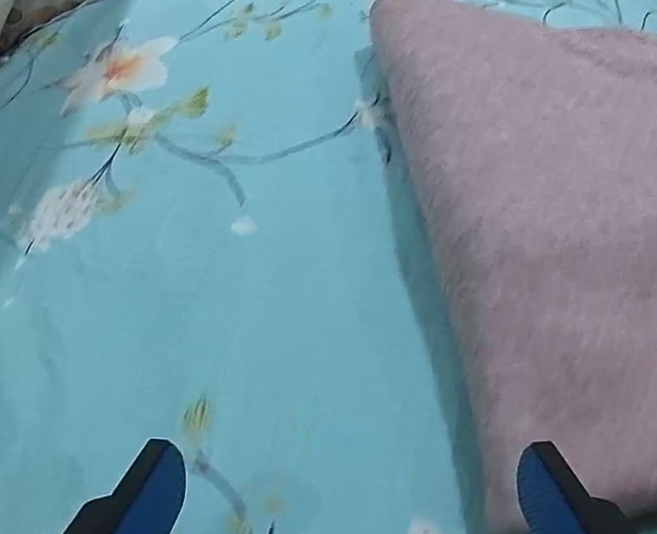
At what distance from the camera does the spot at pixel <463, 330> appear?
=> About 177 millimetres from the camera.
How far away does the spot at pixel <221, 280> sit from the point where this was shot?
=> 228 millimetres, roughly.
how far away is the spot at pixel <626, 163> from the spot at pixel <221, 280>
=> Around 191 millimetres.
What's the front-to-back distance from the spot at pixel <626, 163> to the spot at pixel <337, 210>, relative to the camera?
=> I'd say 45 millimetres.
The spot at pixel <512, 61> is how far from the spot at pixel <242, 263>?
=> ~178 millimetres
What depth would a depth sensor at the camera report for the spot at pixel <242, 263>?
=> 233 millimetres or so.
